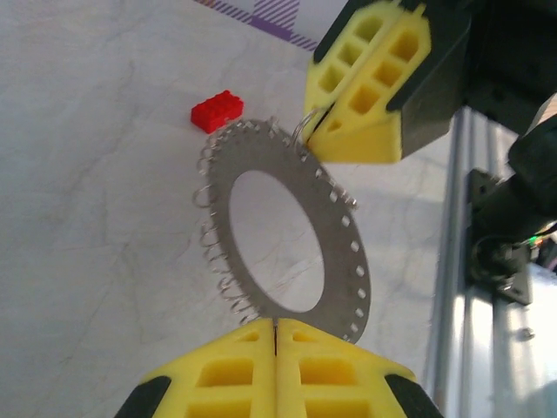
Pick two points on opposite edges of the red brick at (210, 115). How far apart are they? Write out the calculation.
True size ≈ 6.8 cm
Edges: (194, 125), (239, 97)
Size in the image = √((239 - 194)² + (125 - 97)²) = 53 px
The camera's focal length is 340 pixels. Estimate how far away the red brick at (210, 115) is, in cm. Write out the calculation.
Depth = focal length × true size / size in the image = 340 × 6.8 / 53 = 43.6 cm
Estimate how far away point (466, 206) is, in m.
0.43
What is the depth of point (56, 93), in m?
0.40
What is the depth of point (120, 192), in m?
0.33
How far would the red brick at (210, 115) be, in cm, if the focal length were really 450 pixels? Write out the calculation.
Depth = focal length × true size / size in the image = 450 × 6.8 / 53 = 57.7 cm
